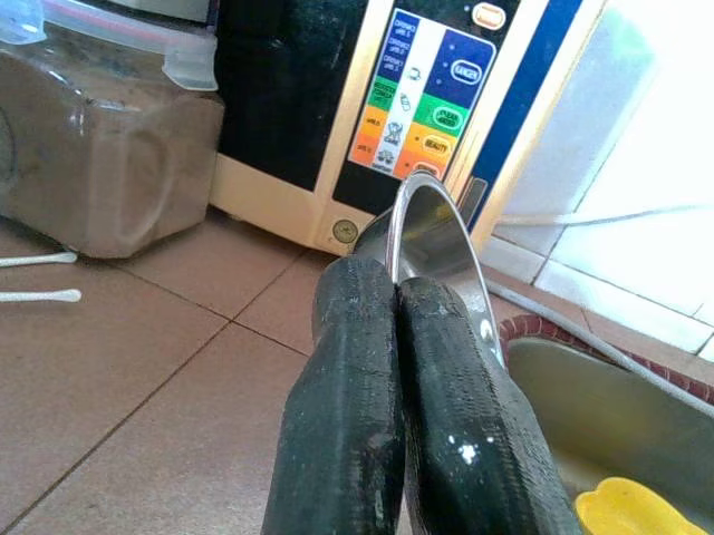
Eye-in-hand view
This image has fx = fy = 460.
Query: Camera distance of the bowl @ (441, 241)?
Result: It's about 21.6 centimeters away.
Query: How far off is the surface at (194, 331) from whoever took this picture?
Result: Its depth is about 26.9 centimeters.
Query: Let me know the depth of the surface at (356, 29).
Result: 29.1 centimeters or so.
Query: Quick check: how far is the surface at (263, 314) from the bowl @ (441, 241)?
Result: About 14.4 centimeters.
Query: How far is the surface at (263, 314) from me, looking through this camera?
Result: It's roughly 30.4 centimeters from the lens.
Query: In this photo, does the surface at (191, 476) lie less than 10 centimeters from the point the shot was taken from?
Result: No
